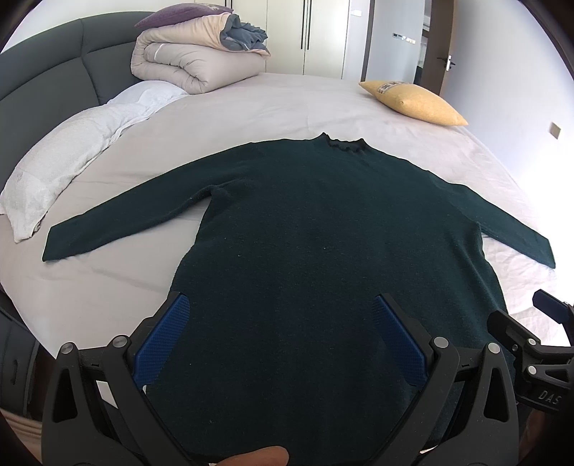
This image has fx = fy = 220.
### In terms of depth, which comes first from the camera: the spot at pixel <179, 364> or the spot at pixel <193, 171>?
spot at pixel <179, 364>

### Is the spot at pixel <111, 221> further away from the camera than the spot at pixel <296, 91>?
No.

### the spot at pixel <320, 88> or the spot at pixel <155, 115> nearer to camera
spot at pixel <155, 115>

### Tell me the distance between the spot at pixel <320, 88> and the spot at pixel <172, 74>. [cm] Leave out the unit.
81.4

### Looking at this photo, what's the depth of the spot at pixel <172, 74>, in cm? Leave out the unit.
86.2

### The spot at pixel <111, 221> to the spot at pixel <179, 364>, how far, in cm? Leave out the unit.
30.4

